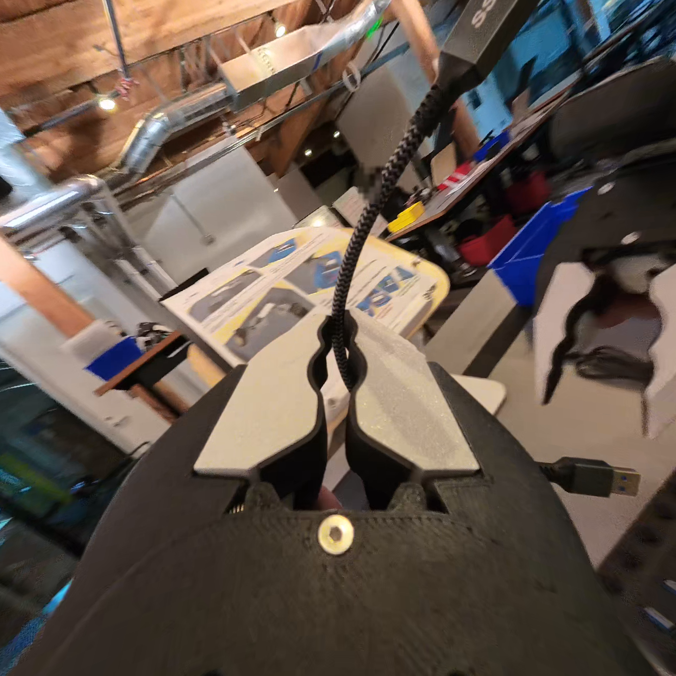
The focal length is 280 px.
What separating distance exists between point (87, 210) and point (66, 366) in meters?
1.653

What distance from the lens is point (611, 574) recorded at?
20.1 cm

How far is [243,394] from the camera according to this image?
0.270 ft

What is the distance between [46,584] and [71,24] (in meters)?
4.668

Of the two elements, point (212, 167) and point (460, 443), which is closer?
point (460, 443)

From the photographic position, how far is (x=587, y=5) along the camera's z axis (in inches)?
168.96

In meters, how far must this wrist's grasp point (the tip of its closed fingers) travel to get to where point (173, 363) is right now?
1.469

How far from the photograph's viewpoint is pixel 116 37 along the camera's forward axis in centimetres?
182.6

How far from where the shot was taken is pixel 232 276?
0.496 metres

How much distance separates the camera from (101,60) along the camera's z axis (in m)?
2.120

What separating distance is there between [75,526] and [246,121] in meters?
5.711

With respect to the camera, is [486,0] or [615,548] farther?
[615,548]

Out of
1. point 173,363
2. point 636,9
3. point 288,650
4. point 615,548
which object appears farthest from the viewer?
point 636,9

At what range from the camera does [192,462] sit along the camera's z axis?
0.065m

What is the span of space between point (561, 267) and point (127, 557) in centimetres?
26.8

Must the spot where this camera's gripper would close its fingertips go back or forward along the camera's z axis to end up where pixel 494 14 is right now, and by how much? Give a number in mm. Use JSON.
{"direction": "back", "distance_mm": 65}

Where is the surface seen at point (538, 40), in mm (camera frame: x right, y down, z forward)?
(3299, -4898, 4666)

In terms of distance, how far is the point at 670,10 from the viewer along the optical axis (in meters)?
3.821

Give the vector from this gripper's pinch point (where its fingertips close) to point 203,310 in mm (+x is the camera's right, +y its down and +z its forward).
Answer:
(-206, -31, 291)

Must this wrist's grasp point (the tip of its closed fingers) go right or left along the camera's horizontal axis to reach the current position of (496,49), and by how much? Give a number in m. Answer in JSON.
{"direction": "right", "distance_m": 0.045}

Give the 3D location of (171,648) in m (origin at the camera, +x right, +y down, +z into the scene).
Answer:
(-0.022, 0.042, 0.038)

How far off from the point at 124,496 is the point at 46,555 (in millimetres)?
4560

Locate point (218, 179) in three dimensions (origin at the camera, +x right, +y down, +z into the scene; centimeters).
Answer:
(-179.0, -237.0, 424.7)

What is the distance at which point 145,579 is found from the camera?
0.044 metres

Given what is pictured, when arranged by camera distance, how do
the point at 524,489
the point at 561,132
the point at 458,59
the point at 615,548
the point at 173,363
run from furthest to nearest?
the point at 173,363 → the point at 615,548 → the point at 561,132 → the point at 458,59 → the point at 524,489

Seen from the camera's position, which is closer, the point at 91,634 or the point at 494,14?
the point at 91,634

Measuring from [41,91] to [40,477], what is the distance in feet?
13.469
